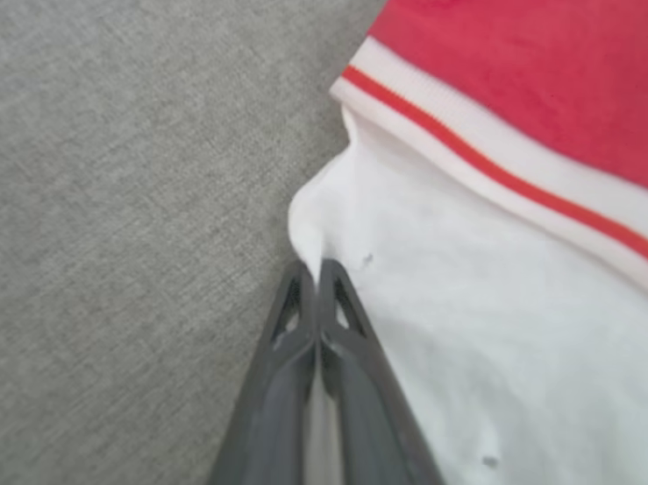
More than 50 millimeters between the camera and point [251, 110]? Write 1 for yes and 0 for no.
1

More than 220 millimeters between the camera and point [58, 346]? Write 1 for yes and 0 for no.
0

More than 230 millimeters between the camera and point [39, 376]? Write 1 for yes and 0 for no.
0

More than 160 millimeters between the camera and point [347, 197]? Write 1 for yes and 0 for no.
0

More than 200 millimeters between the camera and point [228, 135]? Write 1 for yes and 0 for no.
0

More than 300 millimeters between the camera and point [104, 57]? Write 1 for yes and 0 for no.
0

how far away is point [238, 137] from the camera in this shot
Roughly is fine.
117 millimeters

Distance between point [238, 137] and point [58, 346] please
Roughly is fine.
66 millimeters

